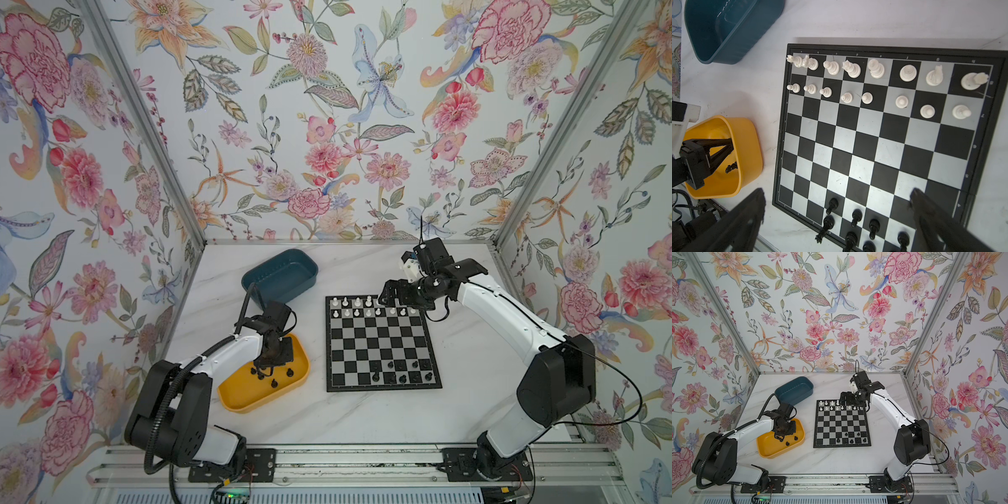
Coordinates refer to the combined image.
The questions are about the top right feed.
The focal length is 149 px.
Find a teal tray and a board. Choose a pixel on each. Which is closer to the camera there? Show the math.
Teal tray: at (732, 20), depth ≈ 37.9 cm
Board: at (882, 147), depth ≈ 22.1 cm
Compare the depths: 22.1 < 37.9
Closer: board
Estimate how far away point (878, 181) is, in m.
0.23
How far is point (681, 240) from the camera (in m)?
0.36
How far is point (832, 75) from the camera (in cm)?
24.9
